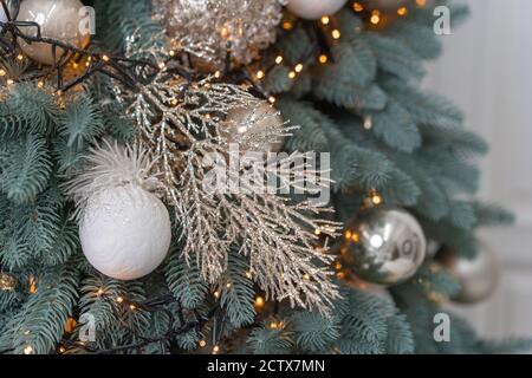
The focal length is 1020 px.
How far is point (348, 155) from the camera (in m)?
0.997
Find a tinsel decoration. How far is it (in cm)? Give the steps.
Position in the image: (241, 209)
Edges: (151, 82), (324, 311)
Span in pixels = √((324 − 151)² + (311 − 82)²) = 287 px
Actual span ≈ 25.4 cm
Depth = focal length × actual span ÷ span in pixels = 1020 × 25.4 ÷ 287 = 90.3 cm
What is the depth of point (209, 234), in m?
0.884
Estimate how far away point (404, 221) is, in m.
1.040
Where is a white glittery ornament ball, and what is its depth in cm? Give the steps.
Position in the image: (121, 212)
Edges: (108, 142), (133, 279)
Span in pixels = √((133 − 108)² + (279 − 142)²) = 139 px
Actual span ≈ 11.9 cm
Depth = focal length × actual span ÷ span in pixels = 1020 × 11.9 ÷ 139 = 87.3 cm
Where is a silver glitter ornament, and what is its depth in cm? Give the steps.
Position in the image: (384, 246)
Edges: (343, 245), (425, 246)
Span in pixels = √((425 − 343)² + (246 − 245)²) = 82 px
Actual span ≈ 8.3 cm
Depth = focal length × actual span ÷ span in pixels = 1020 × 8.3 ÷ 82 = 103.2 cm
